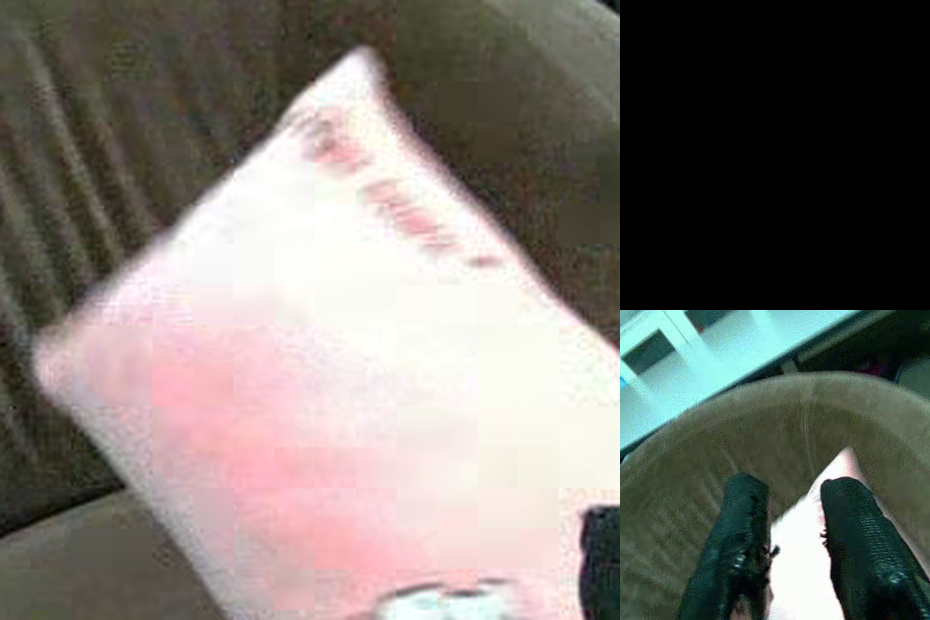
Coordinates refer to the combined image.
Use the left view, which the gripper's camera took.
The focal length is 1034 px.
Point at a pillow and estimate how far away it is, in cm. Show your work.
Position in the image: (404, 423)
Endpoints: (231, 619), (590, 328)
Apparent size = √((590 − 231)² + (619 − 328)²) = 462 px
True size ≈ 24.8 cm
Depth = focal length × true size ÷ apparent size = 1034 × 24.8 ÷ 462 = 55.5 cm
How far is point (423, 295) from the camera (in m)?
0.542
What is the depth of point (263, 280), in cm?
55.6
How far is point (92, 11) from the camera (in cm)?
63.9
